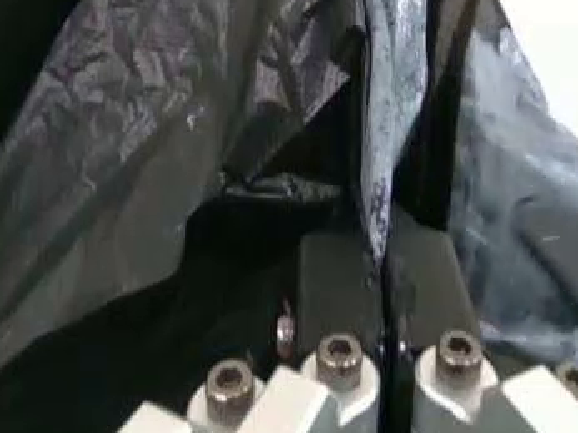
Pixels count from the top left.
Q1. camera to the spot at pixel <292, 140> distance pls
A1. 0.127 m

Q2. The spot at pixel <365, 253> is how far from the camera?
A2. 0.116 m

Q3. Does the gap between the lens and the spot at pixel <328, 7> exceed 0.06 m?
A3. yes

Q4. How far does the spot at pixel <307, 182> lie from the point of view of this shot?
A4. 0.130 m

Q5. Q: distance between the spot at pixel <365, 253> and the spot at pixel <307, 182>?
A5. 0.022 m

Q6. What's the z-distance of the spot at pixel <209, 5> from the camera?
A6. 0.145 m

